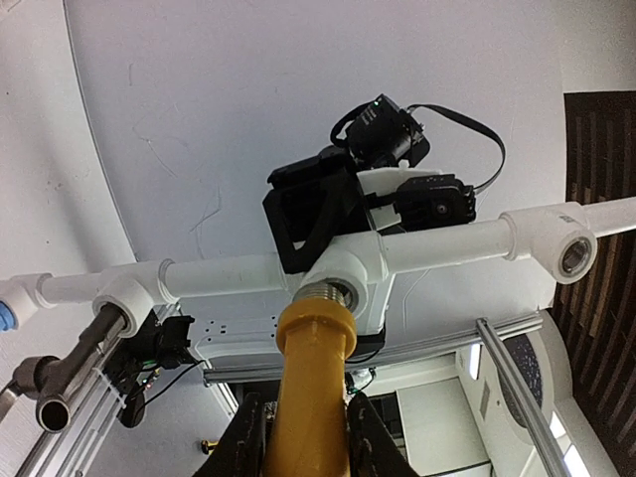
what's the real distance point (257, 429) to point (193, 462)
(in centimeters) 81.0 centimeters
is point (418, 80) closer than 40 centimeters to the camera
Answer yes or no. no
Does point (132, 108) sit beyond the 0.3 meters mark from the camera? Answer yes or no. yes
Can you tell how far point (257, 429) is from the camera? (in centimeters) 7.3 centimeters
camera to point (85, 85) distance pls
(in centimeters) 55.2 centimeters
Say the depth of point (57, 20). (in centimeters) 45.0 centimeters
